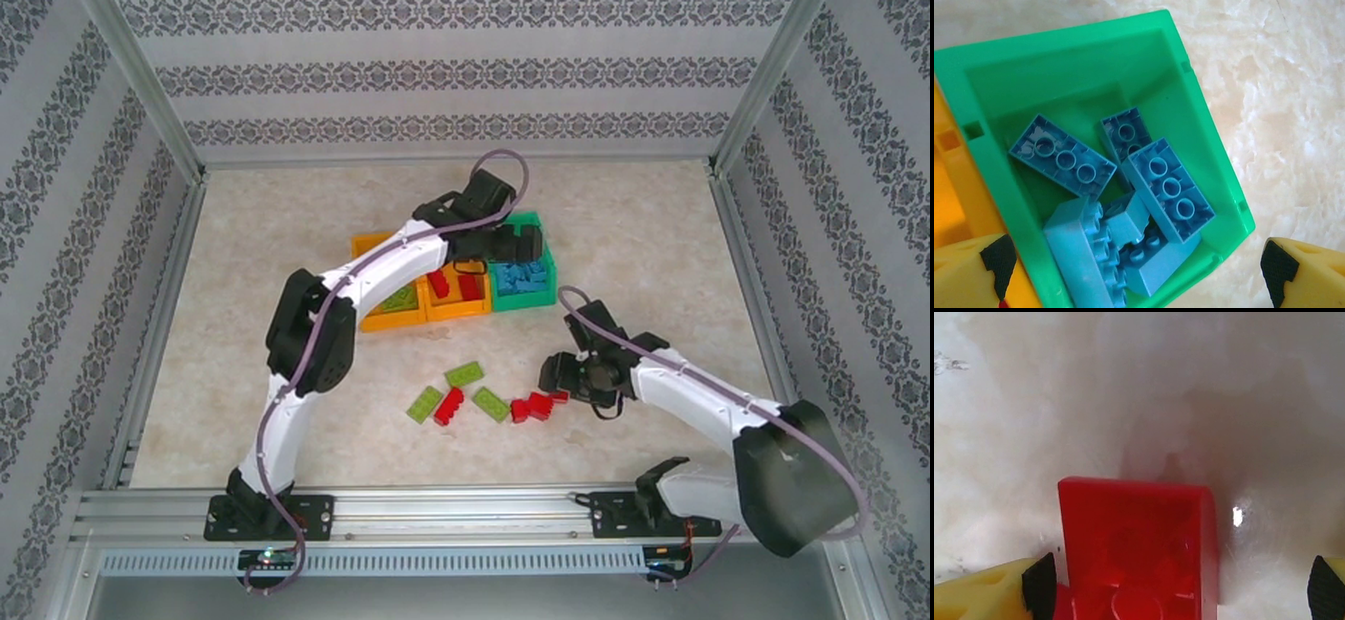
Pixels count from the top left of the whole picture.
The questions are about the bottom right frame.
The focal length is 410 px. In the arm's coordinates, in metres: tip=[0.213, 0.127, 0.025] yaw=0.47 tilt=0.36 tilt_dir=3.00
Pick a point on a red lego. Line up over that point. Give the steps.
Red lego: pixel (1136, 576)
Spot straight below the gripper: (1181, 578)
Gap right in the picture ≈ -0.011 m
Gap up in the picture ≈ -0.002 m
Picture right, in the arm's axes = (cos(yaw), sin(yaw)) = (cos(0.47), sin(0.47)) = (0.892, 0.453)
Picture up, in the arm's axes = (-sin(yaw), cos(yaw)) = (-0.453, 0.892)
Move = gap right × picture right + gap up × picture up = -0.011 × (0.892, 0.453) + (-0.002) × (-0.453, 0.892) = (-0.009, -0.007) m
New position = tip + move = (0.213, 0.127) + (-0.009, -0.007) = (0.204, 0.120) m
Distance to move = √((-0.009)² + (-0.007)²) = 0.011 m
Lined up before the move (within 0.02 m)? 0.011 < 0.02, so yes
